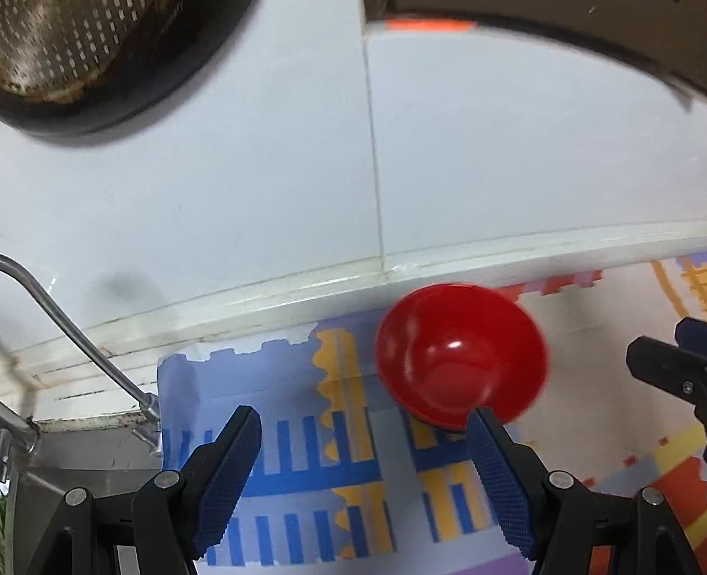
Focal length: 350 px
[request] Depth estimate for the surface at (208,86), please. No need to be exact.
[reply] 17 centimeters.
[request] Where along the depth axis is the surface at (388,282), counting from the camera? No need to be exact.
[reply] 30 centimeters.
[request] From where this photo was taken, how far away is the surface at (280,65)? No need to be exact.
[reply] 17 centimeters.
